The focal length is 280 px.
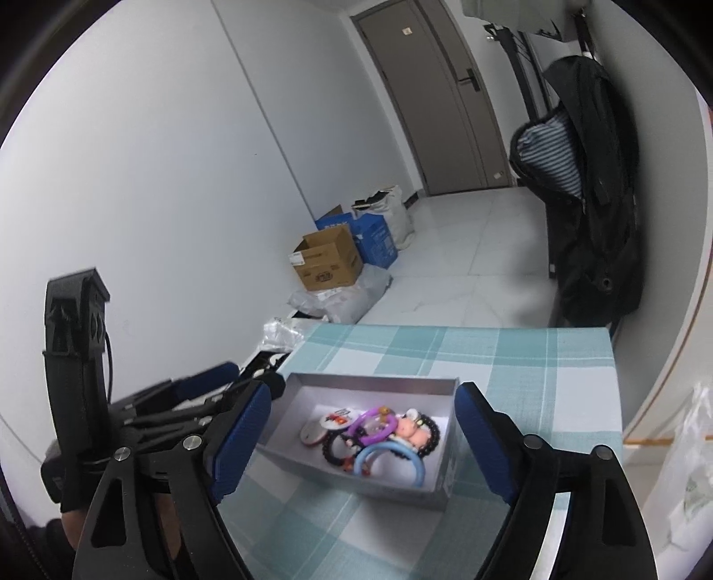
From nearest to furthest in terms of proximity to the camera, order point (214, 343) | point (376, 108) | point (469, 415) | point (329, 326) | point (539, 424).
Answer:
1. point (469, 415)
2. point (539, 424)
3. point (329, 326)
4. point (214, 343)
5. point (376, 108)

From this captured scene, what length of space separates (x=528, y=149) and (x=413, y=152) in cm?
227.6

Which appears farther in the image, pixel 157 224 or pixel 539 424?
pixel 157 224

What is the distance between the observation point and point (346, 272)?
1.194 metres

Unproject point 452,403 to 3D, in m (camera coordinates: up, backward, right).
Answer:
(-0.083, -0.225, 0.078)

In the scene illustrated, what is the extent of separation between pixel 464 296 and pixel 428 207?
1.365 metres

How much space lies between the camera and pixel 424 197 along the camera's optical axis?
247.0cm

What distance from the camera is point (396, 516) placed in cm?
18.1

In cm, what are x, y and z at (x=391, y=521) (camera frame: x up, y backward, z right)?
(-17.6, -17.9, 2.3)

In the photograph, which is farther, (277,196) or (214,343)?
(277,196)

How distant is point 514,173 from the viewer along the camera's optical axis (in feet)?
6.194

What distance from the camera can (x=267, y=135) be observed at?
1.113m

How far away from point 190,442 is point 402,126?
265.7 cm

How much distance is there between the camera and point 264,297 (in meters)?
1.194

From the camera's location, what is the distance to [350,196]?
1679 millimetres

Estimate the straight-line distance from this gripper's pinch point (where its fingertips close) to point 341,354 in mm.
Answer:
265

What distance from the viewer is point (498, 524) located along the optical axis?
5.61 inches

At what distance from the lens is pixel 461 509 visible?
16.7 cm

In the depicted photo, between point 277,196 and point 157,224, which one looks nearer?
point 157,224

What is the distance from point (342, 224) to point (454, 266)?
0.588 m

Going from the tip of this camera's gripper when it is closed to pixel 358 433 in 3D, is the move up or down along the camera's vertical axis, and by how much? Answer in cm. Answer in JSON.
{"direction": "down", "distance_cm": 8.7}

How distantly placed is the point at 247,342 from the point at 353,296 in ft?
1.672

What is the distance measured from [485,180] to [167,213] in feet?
7.743

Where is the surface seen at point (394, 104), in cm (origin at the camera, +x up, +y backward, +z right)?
(183.3, -194.8, 27.0)

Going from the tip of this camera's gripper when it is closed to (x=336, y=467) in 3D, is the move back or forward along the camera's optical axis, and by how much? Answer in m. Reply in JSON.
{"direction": "forward", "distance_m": 0.111}

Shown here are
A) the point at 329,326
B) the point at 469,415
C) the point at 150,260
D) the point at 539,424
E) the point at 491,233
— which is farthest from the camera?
the point at 491,233

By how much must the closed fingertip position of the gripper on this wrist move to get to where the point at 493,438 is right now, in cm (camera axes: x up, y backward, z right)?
(-0.4, 5.6, 4.0)
